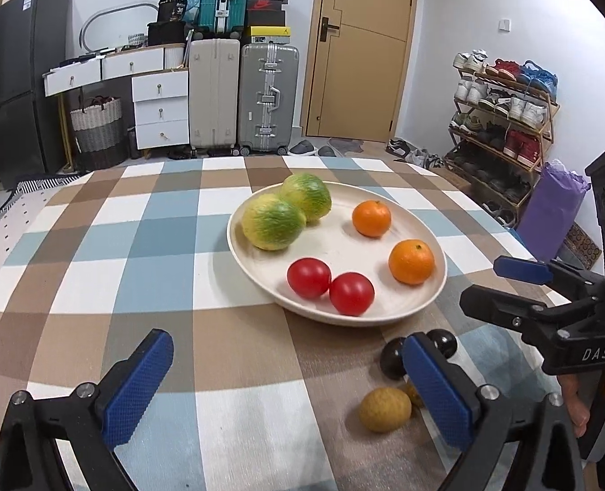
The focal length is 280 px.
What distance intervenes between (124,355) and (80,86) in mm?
2207

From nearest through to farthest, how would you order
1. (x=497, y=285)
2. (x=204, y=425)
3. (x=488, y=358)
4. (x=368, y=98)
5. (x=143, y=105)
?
(x=204, y=425)
(x=488, y=358)
(x=497, y=285)
(x=143, y=105)
(x=368, y=98)

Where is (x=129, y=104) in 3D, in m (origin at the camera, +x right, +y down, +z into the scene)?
(-1.289, -1.089, 1.583)

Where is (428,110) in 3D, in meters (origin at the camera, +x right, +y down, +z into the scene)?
(1.221, -1.300, 2.231)

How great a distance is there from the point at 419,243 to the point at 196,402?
0.232 meters

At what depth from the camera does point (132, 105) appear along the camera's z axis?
5.209 feet

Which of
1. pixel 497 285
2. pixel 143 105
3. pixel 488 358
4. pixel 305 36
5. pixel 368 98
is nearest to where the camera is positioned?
pixel 488 358

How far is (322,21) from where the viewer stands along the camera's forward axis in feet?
6.056

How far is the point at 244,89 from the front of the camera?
162.7 cm

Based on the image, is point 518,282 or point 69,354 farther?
point 518,282

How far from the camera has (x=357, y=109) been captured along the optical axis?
8.149 feet

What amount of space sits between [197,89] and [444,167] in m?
1.837

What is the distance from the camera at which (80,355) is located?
5.93 inches

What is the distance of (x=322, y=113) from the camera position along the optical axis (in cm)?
243.3

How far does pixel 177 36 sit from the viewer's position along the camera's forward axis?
138.4 centimetres

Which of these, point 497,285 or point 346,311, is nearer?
point 346,311

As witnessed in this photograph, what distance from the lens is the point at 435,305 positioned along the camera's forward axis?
0.246 meters

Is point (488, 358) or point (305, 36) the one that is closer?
point (488, 358)

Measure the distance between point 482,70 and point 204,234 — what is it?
6.552ft

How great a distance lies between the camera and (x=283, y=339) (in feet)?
0.657

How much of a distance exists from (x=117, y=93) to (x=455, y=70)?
9.074 feet

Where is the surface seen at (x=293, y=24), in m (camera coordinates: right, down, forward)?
(-0.041, -1.924, 1.825)

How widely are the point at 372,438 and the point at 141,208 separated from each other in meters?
0.360
